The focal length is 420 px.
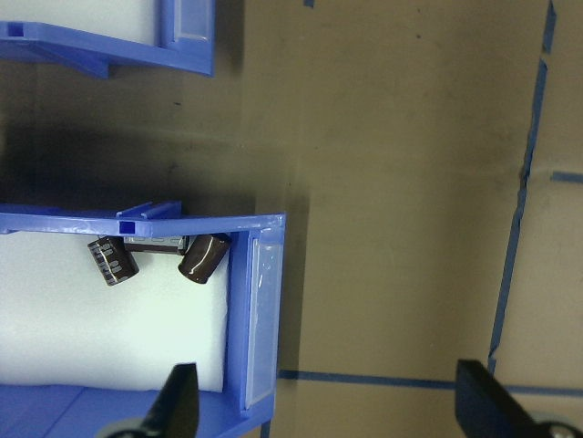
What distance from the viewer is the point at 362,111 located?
40.9 centimetres

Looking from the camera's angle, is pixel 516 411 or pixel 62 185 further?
pixel 62 185

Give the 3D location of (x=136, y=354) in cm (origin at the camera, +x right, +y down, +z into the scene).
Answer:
(-15.2, 13.0, 40.2)

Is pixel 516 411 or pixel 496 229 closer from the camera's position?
pixel 516 411

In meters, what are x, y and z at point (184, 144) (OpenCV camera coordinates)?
(-0.107, -0.072, 0.409)

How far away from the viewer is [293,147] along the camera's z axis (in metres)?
0.413

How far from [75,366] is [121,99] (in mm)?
257

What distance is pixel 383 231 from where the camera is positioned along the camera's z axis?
43.1 centimetres

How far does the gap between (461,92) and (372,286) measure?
212 mm

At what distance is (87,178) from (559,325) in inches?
20.23

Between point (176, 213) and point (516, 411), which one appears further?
point (176, 213)

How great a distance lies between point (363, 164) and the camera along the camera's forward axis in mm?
419

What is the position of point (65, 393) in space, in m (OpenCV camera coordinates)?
(-0.212, 0.161, 0.386)

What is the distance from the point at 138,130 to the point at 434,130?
0.939 feet

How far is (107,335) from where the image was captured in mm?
396

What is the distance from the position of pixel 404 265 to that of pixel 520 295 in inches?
5.04

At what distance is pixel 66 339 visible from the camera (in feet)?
1.296

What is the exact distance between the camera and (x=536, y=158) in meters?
0.421

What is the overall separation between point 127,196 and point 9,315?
15.2 centimetres

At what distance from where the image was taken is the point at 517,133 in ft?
1.366

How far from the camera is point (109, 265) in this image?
1.202ft
